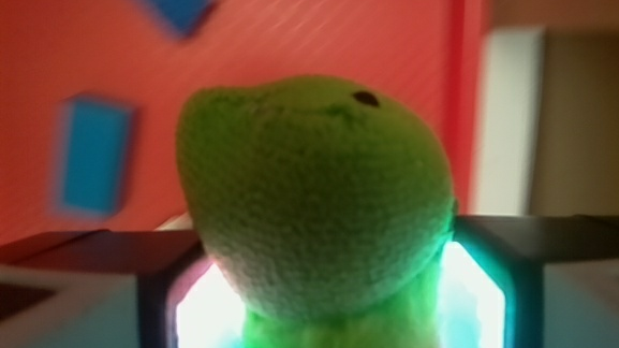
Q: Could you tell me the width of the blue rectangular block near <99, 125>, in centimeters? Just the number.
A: 2.8
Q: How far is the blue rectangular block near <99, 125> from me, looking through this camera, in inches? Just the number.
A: 6.6
